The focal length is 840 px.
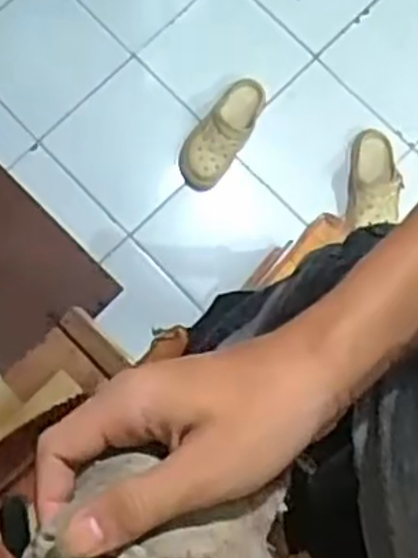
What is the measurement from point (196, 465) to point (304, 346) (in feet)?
0.219

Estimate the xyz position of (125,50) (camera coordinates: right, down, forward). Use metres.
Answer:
(-0.190, -0.524, 1.877)

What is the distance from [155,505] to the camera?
1.067 ft

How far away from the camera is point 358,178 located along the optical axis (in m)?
1.818

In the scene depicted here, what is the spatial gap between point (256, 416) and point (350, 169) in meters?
1.547

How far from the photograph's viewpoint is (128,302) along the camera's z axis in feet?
5.847

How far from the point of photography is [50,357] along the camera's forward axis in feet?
2.838

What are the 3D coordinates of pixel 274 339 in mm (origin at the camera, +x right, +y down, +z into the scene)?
(27, 25, 356)

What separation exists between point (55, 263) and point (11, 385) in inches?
9.24

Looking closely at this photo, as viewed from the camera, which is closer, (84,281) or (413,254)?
(413,254)

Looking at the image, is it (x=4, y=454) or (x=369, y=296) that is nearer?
(x=369, y=296)

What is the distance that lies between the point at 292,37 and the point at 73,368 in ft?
4.428

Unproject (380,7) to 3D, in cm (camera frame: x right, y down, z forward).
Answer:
(39.5, -62.4, 192.1)

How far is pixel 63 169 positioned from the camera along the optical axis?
6.494ft

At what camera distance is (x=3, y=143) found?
1.910 m

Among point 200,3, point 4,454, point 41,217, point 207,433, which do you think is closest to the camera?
point 207,433

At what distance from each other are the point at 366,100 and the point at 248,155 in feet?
0.991

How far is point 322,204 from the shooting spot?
1.931 meters

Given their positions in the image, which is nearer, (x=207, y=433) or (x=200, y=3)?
(x=207, y=433)

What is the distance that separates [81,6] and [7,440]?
50.94 inches

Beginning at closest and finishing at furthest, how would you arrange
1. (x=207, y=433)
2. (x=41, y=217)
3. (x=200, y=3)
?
(x=207, y=433) < (x=41, y=217) < (x=200, y=3)

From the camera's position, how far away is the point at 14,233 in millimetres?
1065

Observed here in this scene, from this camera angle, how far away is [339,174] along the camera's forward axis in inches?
72.22
